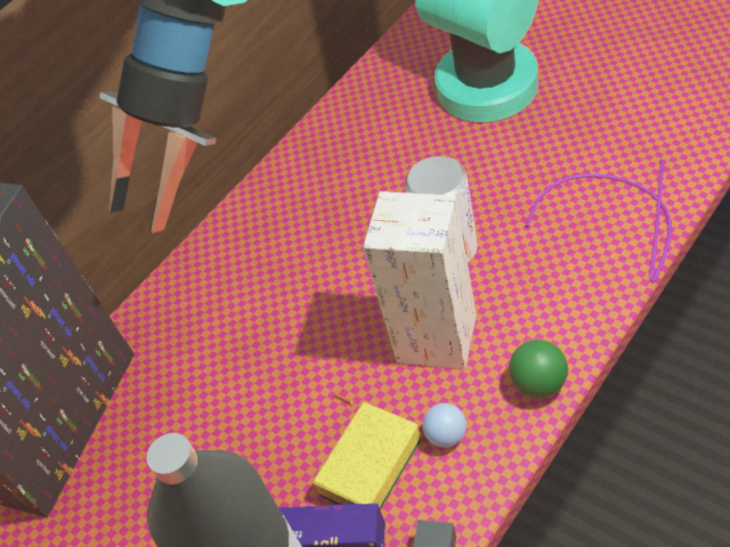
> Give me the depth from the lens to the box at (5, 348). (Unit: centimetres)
Around 91.2cm.
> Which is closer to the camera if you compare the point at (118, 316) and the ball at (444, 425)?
The ball at (444, 425).
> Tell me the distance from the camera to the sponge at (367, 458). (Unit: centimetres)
Around 94.7cm.
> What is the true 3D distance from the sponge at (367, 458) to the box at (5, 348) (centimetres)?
Around 35.3cm.
